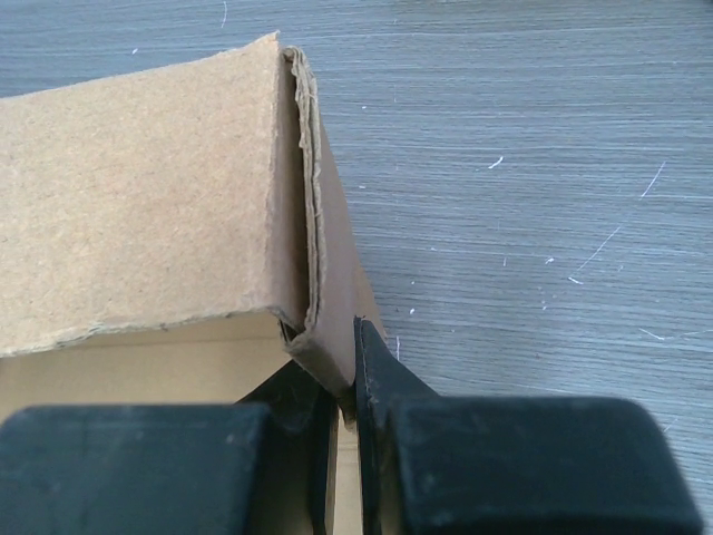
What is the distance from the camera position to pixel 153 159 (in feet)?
0.24

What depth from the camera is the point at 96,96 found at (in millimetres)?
85

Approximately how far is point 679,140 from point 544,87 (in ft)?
0.29

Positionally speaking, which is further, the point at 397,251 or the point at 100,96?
the point at 397,251

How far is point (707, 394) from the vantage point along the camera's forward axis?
22.2 cm

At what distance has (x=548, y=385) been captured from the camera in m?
0.24

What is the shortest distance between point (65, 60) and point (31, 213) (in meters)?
0.41

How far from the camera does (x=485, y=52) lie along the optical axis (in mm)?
309

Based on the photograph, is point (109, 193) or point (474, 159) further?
point (474, 159)

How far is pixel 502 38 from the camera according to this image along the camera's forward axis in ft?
1.02

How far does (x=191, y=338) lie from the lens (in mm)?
258

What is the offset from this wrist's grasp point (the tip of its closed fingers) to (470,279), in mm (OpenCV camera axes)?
(74, -14, 112)

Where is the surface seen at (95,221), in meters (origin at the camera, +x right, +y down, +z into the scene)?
(-0.041, -0.008, 0.069)

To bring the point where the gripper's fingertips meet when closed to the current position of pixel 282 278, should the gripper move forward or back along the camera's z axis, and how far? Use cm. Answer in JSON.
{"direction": "back", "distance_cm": 8.6}

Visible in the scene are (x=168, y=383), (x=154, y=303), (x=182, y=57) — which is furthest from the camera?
(x=182, y=57)

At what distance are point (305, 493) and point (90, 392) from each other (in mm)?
250

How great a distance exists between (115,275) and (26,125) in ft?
0.15

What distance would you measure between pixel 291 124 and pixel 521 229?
0.22 meters

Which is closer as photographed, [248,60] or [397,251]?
[248,60]

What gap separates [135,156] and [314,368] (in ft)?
0.16

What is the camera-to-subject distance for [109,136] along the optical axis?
7.8 cm

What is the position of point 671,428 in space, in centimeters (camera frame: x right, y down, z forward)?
(16.3, 7.9, 22.0)

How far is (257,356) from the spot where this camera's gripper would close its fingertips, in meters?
0.12

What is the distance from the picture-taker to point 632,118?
274 mm

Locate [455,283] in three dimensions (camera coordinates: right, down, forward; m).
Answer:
(0.063, 0.007, 0.262)

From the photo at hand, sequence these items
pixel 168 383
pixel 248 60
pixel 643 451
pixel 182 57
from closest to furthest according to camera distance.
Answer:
pixel 643 451 → pixel 248 60 → pixel 168 383 → pixel 182 57

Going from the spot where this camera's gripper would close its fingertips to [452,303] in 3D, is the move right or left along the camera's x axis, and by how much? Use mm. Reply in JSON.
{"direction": "right", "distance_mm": 63}
